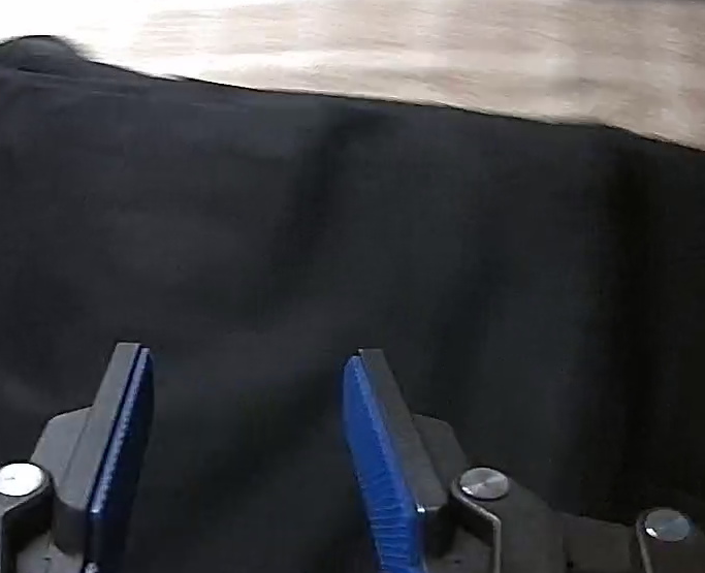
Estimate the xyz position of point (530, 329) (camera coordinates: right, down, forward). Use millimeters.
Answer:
(51, 13, 181)

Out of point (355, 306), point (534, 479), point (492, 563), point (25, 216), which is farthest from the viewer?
point (25, 216)

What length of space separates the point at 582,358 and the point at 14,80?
25.1 cm

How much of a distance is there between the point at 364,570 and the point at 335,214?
0.355 feet

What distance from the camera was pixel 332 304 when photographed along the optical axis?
0.643 ft

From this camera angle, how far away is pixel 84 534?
70mm

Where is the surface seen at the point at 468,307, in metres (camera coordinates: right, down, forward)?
(0.034, 0.006, 0.187)

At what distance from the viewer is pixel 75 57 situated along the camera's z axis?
260 millimetres

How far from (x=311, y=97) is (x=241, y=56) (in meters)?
0.047

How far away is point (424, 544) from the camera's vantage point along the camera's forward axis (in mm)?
77

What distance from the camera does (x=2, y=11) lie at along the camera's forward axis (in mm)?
303

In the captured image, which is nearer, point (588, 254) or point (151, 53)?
point (588, 254)

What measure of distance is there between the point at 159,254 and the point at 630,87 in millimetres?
175

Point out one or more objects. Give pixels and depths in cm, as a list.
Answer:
- folded black pants (285, 244): 20.6 cm

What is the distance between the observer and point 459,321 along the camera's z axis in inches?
7.33

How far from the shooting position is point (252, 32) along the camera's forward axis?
251mm

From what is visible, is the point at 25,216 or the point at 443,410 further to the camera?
the point at 25,216

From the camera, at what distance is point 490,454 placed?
0.554ft
